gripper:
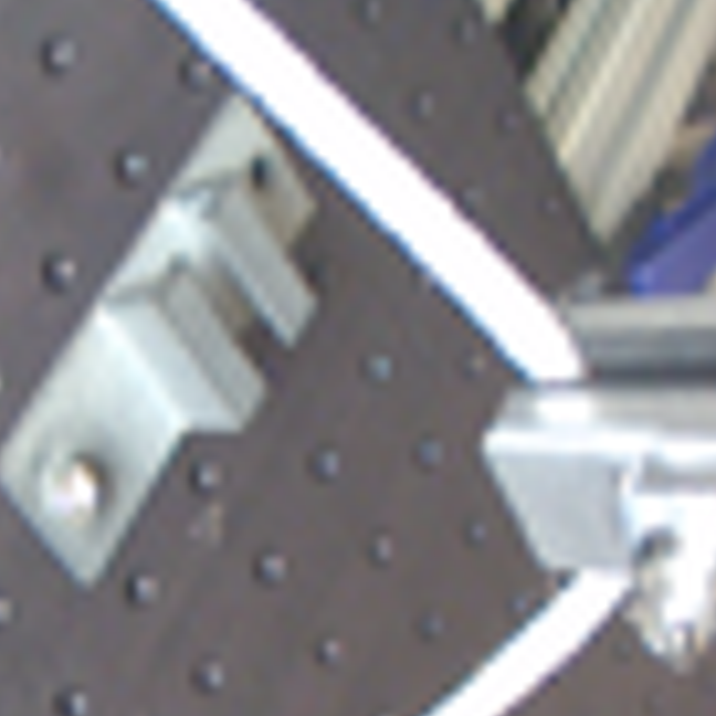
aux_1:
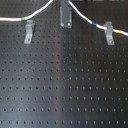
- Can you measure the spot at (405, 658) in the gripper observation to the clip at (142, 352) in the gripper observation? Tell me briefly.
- Approximately 10.0 centimeters.
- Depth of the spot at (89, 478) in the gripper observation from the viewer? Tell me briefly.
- About 22.3 centimeters.
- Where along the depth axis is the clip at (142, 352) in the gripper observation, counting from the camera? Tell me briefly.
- About 23.2 centimeters.
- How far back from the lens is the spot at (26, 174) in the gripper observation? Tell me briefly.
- Somewhere near 22.1 centimeters.
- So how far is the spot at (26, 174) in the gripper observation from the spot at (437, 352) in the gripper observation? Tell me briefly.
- Roughly 11.9 centimeters in a straight line.
